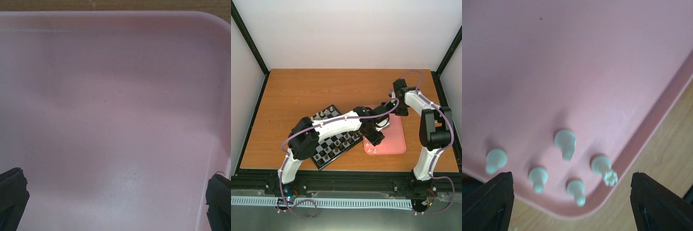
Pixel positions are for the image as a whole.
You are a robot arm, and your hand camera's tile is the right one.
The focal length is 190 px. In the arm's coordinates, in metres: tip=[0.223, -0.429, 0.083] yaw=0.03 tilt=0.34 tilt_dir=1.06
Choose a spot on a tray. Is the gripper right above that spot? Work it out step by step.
Tray: pixel (587, 72)
Spot straight below the gripper: (559, 147)
Gap right in the picture ≈ 0.024 m
Gap up in the picture ≈ 0.061 m
Picture right, in the arm's axes = (cos(yaw), sin(yaw)) = (cos(0.03), sin(0.03)) = (1.000, 0.030)
Picture up, in the arm's axes = (-sin(yaw), cos(yaw)) = (-0.030, 1.000)
Move = gap right · picture right + gap up · picture up = 0.024 · (1.000, 0.030) + 0.061 · (-0.030, 1.000) = (0.022, 0.062) m
New position = tip + move = (0.223, -0.429) + (0.022, 0.062) = (0.245, -0.367) m
Length of the move = √(0.022² + 0.062²) = 0.066 m
Lined up (within 0.02 m)? 0.066 ≥ 0.02, so no
